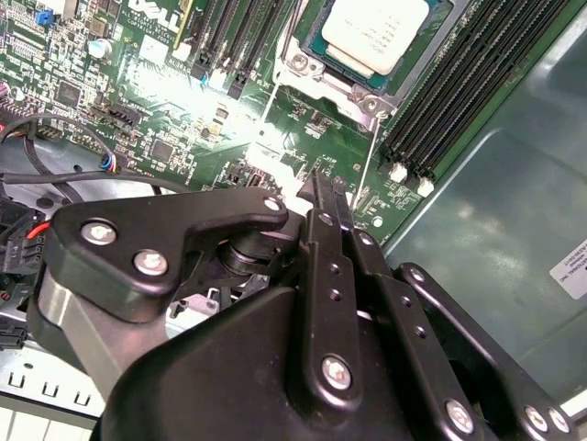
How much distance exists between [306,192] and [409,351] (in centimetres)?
8.8

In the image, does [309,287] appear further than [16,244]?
No

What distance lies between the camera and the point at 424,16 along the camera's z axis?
0.585 ft

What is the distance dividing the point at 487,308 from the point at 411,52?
135mm

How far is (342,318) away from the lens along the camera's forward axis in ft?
0.254

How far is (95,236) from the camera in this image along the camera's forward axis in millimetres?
70

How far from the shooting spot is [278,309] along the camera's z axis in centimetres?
8.1

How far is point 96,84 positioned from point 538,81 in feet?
0.798

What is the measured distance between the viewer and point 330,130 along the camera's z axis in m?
0.217

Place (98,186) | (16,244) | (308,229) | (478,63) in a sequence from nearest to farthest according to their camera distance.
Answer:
(308,229)
(16,244)
(478,63)
(98,186)

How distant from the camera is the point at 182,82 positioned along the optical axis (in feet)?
0.664

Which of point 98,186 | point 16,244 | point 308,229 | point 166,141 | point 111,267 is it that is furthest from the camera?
point 98,186

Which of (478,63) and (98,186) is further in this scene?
(98,186)

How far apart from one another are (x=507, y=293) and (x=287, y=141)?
0.140 metres

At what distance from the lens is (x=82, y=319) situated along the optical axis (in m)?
0.067

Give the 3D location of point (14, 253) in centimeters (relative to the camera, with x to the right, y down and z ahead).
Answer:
(-12.3, 1.5, 15.8)

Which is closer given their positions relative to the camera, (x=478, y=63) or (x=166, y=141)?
(x=478, y=63)

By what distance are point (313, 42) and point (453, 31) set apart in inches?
2.91

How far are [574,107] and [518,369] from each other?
0.136 metres

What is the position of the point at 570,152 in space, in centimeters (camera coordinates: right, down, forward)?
(12.2, -2.9, 15.8)

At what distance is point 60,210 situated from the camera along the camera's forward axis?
0.235ft

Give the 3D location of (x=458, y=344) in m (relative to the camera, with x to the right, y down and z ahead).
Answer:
(0.047, 0.035, 0.101)

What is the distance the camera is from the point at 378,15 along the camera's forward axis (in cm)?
17.8
